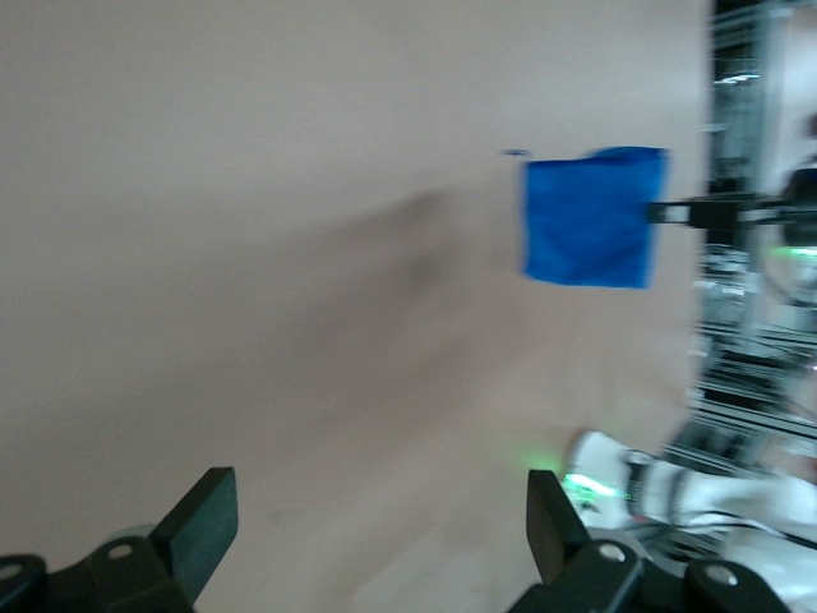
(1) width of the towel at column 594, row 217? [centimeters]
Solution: 14.5 cm
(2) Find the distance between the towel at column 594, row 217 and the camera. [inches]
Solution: 21.0 in
